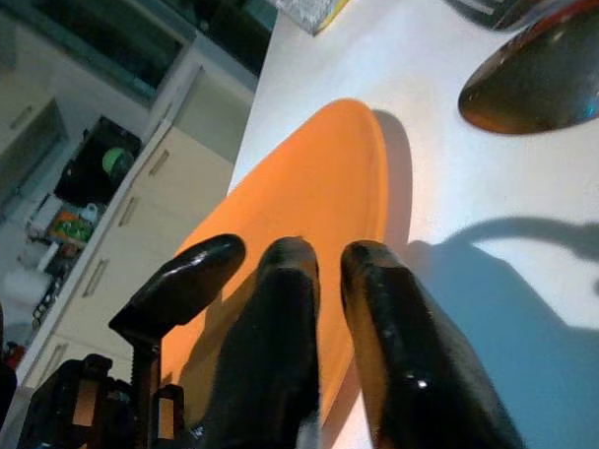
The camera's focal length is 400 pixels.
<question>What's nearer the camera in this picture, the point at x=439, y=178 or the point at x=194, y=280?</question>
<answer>Comparing the point at x=439, y=178 and the point at x=194, y=280, the smaller distance from the camera belongs to the point at x=439, y=178.</answer>
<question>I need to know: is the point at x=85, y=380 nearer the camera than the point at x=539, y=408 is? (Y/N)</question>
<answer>N</answer>
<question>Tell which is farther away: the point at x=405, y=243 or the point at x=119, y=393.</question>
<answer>In this photo, of the point at x=405, y=243 and the point at x=119, y=393, the more distant one is the point at x=119, y=393.</answer>
